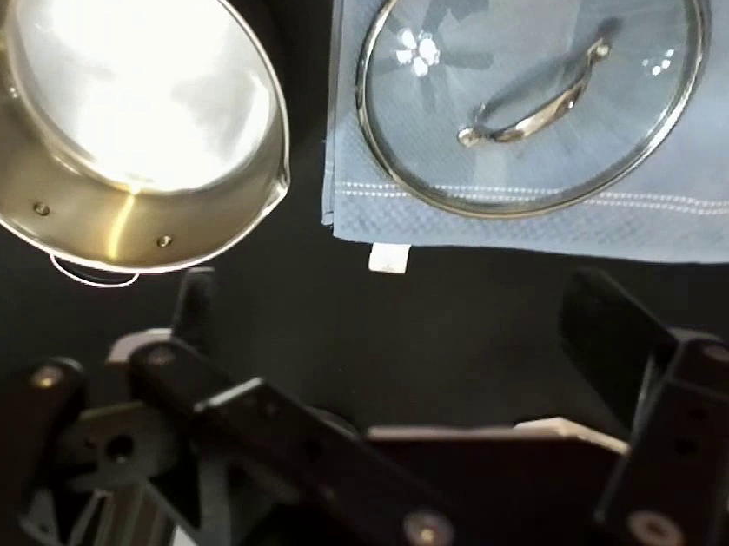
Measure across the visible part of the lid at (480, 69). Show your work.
Physical span ~ 25.2 cm
Edge pixels: (359, 69), (699, 69)
Apparent span = 699 - 359 = 340 px
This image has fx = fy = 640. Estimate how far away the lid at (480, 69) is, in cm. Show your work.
Distance = focal length * physical span / apparent span = 640 * 25.2 / 340 = 47.4 cm
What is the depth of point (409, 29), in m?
0.48
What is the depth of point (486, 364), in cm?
70.0
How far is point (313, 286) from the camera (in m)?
0.66
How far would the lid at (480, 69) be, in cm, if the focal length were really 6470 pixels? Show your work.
Distance = focal length * physical span / apparent span = 6470 * 25.2 / 340 = 479.5 cm
